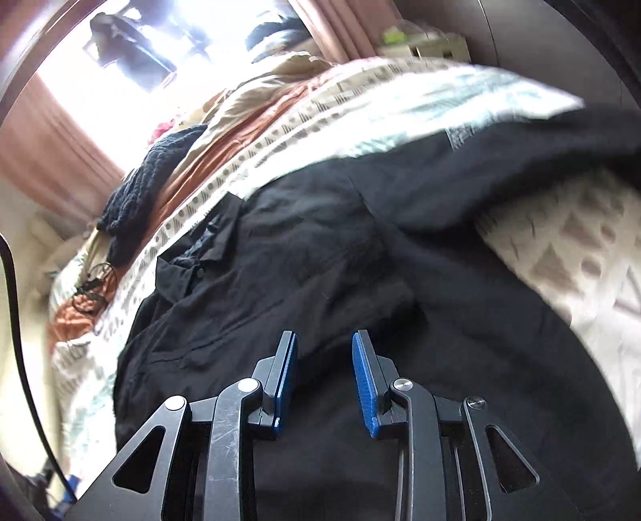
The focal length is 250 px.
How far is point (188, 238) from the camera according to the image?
1.212 ft

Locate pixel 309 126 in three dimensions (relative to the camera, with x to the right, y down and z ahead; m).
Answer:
(-0.027, -0.279, 0.401)

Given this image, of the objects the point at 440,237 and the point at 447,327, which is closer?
the point at 447,327

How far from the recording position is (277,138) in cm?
44.9

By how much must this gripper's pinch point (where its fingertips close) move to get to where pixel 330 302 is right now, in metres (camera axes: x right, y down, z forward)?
(0.004, -0.019, 0.034)

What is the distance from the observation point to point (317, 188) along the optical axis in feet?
0.864

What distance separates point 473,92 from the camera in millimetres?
260

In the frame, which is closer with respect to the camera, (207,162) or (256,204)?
(256,204)

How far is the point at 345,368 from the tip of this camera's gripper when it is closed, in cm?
3.0

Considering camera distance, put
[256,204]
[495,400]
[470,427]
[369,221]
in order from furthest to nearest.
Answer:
[256,204], [369,221], [495,400], [470,427]

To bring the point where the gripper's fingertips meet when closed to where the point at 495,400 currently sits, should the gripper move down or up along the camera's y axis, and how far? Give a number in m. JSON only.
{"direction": "down", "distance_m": 0.025}

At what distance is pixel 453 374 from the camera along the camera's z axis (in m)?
0.108

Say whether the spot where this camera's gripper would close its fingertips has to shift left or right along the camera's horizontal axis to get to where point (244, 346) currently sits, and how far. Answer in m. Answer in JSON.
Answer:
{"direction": "left", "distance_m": 0.063}

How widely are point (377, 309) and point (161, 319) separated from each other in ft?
0.868

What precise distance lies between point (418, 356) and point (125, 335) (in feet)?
1.742

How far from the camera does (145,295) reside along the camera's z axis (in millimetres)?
403

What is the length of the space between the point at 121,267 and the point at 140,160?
92.9cm

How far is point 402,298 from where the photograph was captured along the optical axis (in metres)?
0.141

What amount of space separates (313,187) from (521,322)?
0.241 m

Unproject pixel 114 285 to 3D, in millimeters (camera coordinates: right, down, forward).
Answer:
(-638, 30, 554)

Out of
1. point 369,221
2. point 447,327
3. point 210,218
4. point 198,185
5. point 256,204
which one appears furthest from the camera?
point 198,185

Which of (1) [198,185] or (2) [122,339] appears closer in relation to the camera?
(2) [122,339]

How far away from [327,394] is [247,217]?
24.0 cm

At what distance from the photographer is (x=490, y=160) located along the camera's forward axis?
135mm

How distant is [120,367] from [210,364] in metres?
0.234

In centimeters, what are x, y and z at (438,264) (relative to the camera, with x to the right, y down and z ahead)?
(7.2, -0.7, 14.3)

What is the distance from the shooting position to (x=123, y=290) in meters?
0.488
